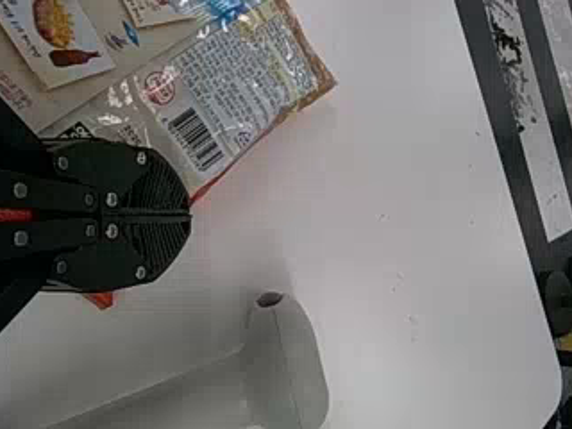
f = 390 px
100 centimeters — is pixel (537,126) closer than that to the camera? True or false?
False.
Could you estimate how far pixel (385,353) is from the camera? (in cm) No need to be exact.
30 centimeters.
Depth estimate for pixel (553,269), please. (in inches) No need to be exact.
77 inches.
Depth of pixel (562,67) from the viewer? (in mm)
2456 millimeters.
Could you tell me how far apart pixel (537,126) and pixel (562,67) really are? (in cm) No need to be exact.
71 centimeters.
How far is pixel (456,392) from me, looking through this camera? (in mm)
334 millimeters.
